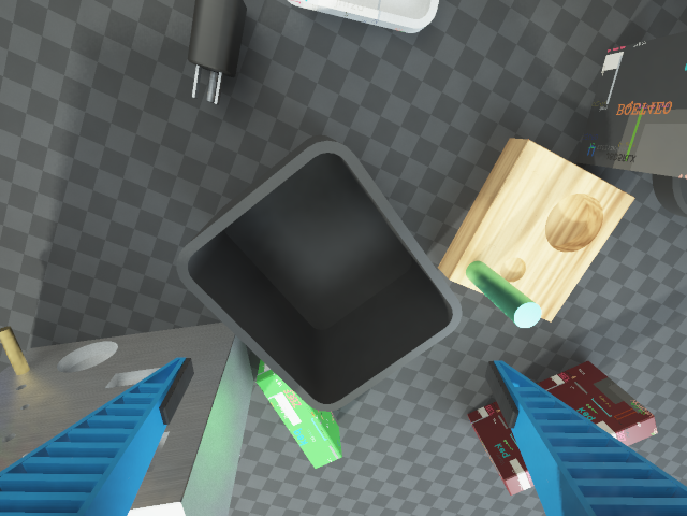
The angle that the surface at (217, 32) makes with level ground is 3°.
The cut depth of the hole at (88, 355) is 1.0 centimetres.
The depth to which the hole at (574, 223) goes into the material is 1.6 centimetres.
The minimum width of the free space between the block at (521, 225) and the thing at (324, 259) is 1.8 centimetres.
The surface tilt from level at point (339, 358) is 90°.
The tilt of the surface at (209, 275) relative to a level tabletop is 90°.
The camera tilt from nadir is 20°.
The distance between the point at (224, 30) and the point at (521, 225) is 22.3 centimetres.
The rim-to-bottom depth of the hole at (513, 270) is 0.5 centimetres.
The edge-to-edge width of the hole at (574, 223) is 4.4 centimetres.
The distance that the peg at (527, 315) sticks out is 6.8 centimetres.
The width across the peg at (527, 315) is 1.6 centimetres.
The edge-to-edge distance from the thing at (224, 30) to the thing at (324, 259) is 4.8 centimetres.
